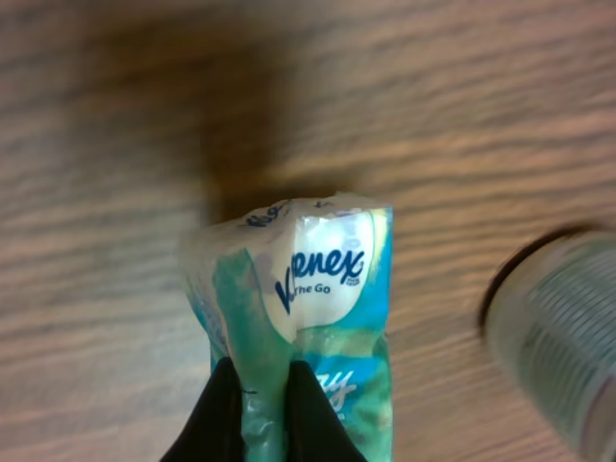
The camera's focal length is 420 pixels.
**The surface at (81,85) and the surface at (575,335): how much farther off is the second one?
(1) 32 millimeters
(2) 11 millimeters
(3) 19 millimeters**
(1) 32 millimeters

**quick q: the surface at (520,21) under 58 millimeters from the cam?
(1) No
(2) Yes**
(1) No

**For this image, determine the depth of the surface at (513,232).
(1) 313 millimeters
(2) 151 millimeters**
(2) 151 millimeters

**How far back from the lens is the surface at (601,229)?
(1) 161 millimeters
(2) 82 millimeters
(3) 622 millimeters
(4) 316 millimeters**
(1) 161 millimeters

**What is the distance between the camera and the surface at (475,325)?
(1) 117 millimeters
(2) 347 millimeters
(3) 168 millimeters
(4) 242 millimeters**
(3) 168 millimeters

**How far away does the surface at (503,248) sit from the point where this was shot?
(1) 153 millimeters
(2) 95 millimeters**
(1) 153 millimeters

